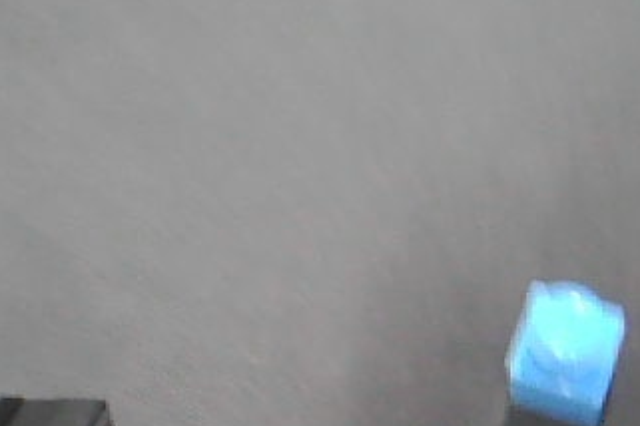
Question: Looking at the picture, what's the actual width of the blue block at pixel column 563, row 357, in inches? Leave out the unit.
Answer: 1.2

